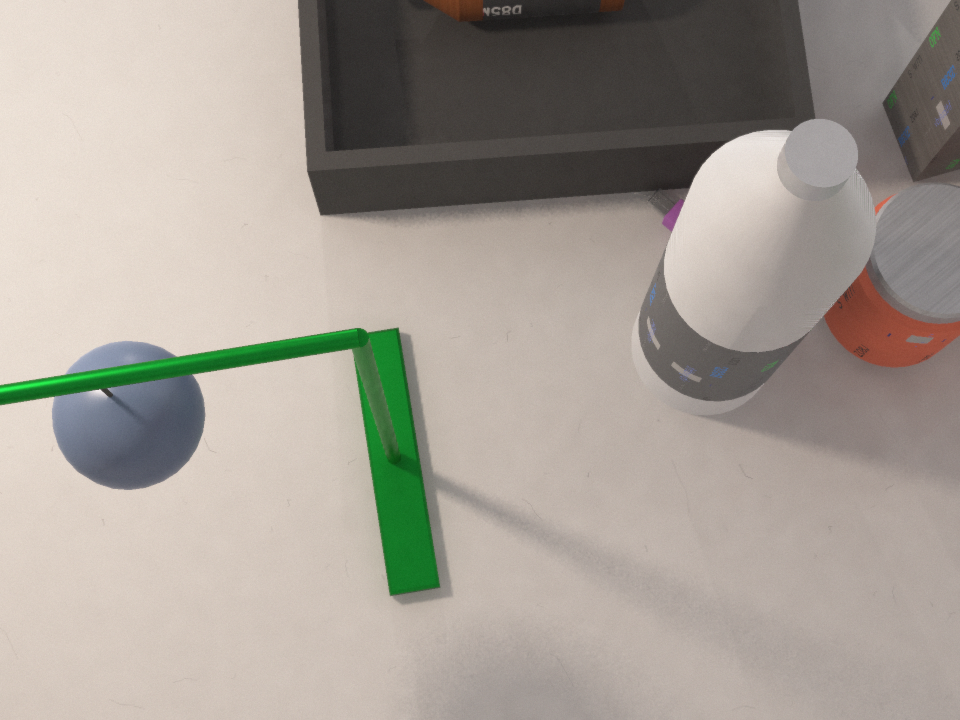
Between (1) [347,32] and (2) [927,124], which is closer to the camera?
(2) [927,124]

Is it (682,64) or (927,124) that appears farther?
(682,64)

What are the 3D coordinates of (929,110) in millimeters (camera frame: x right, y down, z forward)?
(270, -150, 856)

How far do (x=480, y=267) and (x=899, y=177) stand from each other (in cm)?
27.4

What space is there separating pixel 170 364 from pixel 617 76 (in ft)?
1.468

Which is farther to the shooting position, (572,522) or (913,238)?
(572,522)

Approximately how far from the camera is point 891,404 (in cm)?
87.5

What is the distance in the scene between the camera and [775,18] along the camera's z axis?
870 mm

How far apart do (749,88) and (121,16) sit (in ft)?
1.355

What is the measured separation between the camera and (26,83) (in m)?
0.924

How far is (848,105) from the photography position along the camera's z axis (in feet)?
3.027

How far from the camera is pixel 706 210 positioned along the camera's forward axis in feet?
2.114

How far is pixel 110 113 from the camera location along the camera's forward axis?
919 mm

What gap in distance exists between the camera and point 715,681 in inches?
32.83

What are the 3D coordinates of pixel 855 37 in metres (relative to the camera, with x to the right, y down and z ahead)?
(0.246, -0.211, 0.934)

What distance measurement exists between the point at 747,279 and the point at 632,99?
1.019 feet

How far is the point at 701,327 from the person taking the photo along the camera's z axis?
714mm

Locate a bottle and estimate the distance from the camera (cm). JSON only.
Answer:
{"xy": [753, 264], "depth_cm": 63.2}
